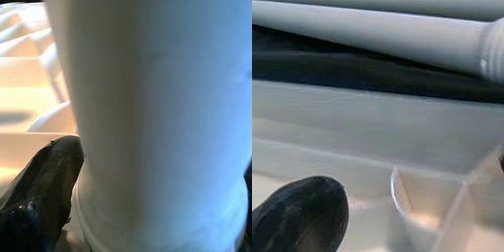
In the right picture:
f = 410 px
Prompt: does the camera sit more than 42 millimeters from the spot at pixel <318, 249>
Yes or no?
Response: yes

Prompt: Given the spot at pixel <392, 183> and the spot at pixel <392, 51>, return the one closer to the camera.
Response: spot at pixel <392, 183>

Prompt: Range to the spot at pixel <441, 185> (mm)? Leave out the unit.
Response: 174

Prompt: Compare the depth of the spot at pixel <437, 249> and the spot at pixel <262, 130>. Which is farther?
Response: spot at pixel <262, 130>

Prompt: Tell me the distance from the camera to the spot at pixel <334, 165>. Measure in mm. Leave out the unit.
Response: 210

